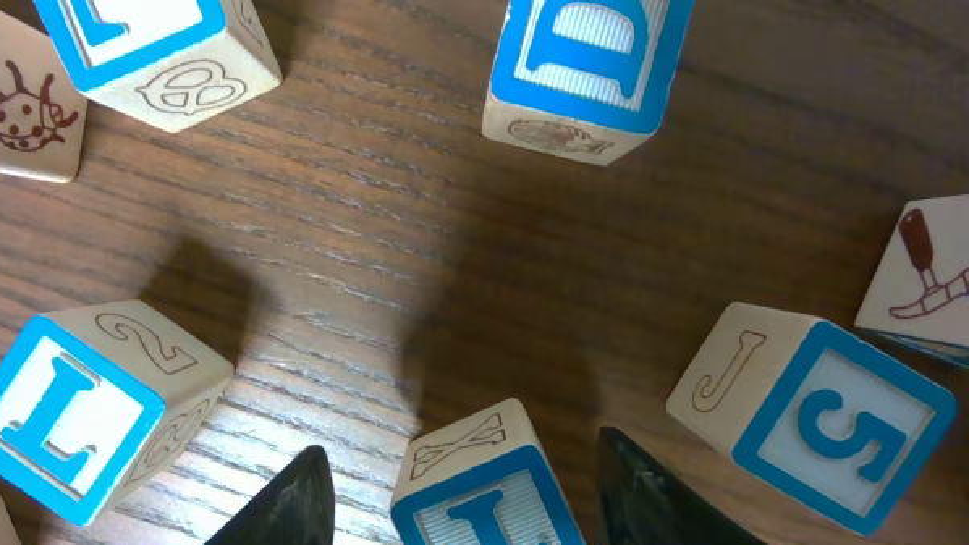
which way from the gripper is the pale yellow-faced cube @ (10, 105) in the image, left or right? left
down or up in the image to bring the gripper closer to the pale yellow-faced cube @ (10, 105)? up
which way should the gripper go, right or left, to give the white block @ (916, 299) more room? left
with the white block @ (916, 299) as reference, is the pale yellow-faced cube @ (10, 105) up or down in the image up
